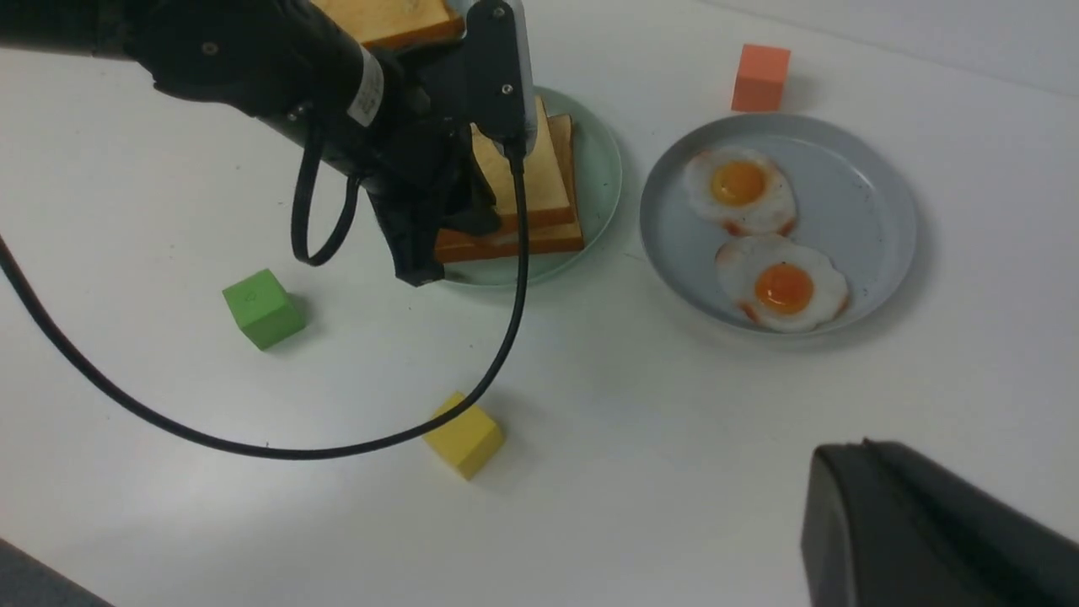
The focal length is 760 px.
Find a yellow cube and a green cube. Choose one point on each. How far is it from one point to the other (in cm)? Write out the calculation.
Yellow cube: pixel (463, 439), depth ≈ 45.3 cm
Green cube: pixel (260, 308), depth ≈ 50.3 cm
Offset across the image ≈ 15.9 cm
Depth offset = 50.3 − 45.3 = 5.0 cm
Total distance = √(offset across the image² + depth offset²) = √(15.9² + 5.0²) = 16.7 cm
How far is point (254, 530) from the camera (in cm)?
47.4
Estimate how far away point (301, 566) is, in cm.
46.1
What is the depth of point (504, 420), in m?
0.496
